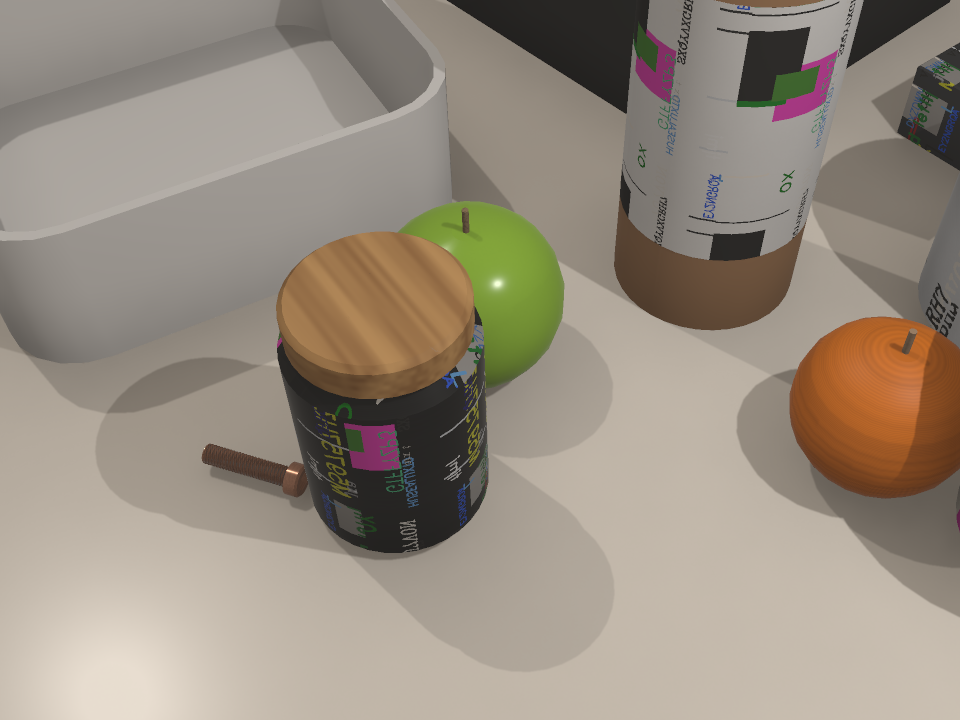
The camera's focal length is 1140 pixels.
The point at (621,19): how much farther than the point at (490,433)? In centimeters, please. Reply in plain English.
Relative to the point at (490,433), the point at (621,19) is further back by 9.3 cm.
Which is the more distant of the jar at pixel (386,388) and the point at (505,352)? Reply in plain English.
Measured from the camera, the farther of the jar at pixel (386,388) and the point at (505,352) is the point at (505,352).
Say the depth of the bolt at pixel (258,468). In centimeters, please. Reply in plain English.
Seen from the camera, the bolt at pixel (258,468) lies at a depth of 41.7 cm.
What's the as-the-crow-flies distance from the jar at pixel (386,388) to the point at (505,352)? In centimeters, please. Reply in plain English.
The vector from the jar at pixel (386,388) to the point at (505,352) has a length of 8.9 cm.
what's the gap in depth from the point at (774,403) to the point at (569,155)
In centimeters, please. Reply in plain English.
The range offset of the point at (569,155) beyond the point at (774,403) is 10.1 cm.
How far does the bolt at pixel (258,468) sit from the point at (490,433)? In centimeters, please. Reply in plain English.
Measured in 3D, the distance from the point at (490,433) to the bolt at pixel (258,468) is 8.8 cm.
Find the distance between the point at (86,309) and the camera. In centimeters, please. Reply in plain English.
Along the camera's viewing axis, the point at (86,309) is 44.5 cm out.
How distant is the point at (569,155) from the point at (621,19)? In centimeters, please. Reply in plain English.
The segment joining the point at (621,19) and the point at (569,155) has a length of 6.7 cm.
